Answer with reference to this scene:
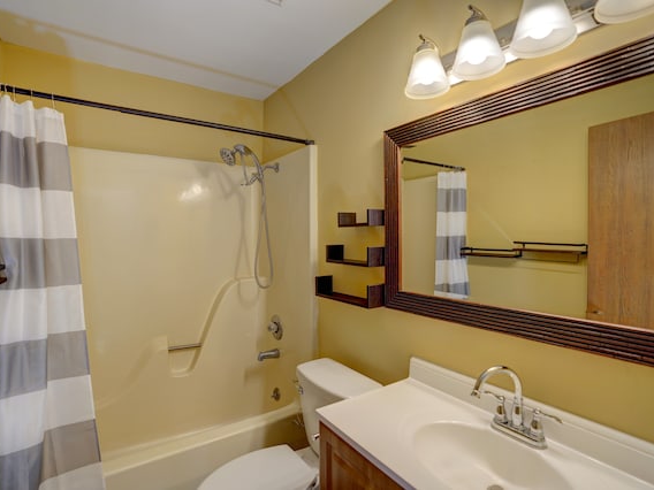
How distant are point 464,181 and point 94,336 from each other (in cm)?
221

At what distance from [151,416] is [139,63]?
2.22 meters

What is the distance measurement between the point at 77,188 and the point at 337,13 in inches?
69.9

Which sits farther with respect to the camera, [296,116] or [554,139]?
[296,116]

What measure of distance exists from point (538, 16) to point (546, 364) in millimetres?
997

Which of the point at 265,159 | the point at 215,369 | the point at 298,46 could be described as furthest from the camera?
the point at 265,159

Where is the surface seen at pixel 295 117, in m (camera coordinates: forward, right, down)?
(2.25, -0.21, -0.86)

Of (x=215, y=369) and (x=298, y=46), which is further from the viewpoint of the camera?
(x=215, y=369)

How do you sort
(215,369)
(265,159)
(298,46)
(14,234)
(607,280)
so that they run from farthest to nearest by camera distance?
(265,159) → (215,369) → (298,46) → (14,234) → (607,280)

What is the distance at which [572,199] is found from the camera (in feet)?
3.15

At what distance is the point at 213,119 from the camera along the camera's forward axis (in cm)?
251

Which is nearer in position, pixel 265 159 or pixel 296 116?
pixel 296 116

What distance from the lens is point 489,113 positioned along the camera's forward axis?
1.14m

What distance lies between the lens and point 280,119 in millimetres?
2444

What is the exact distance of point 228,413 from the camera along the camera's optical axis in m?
2.26

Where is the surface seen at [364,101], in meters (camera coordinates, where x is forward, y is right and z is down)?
(1.67, 0.18, -0.71)

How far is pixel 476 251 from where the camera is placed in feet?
3.92

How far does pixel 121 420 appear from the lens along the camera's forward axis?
1.98m

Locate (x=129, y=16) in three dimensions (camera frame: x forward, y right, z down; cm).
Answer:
(166, -99, -114)

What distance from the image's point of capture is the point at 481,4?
116 cm

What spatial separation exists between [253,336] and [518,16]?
2.24m

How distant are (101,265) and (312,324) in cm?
135

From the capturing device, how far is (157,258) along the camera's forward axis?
222 centimetres
